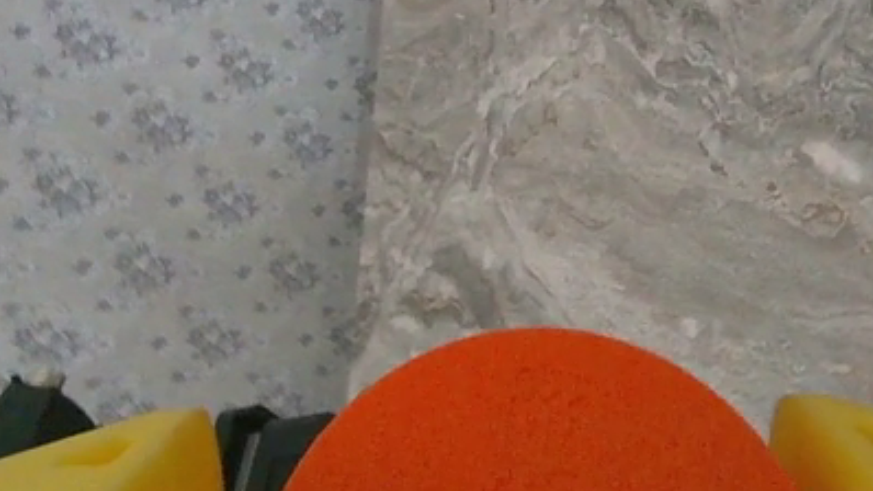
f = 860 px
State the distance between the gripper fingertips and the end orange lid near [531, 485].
1.7 cm
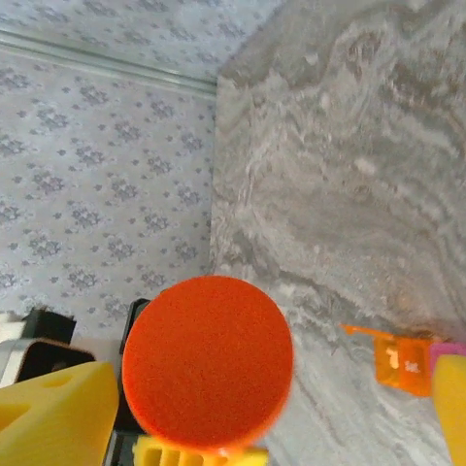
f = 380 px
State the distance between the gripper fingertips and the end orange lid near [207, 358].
2.2 cm
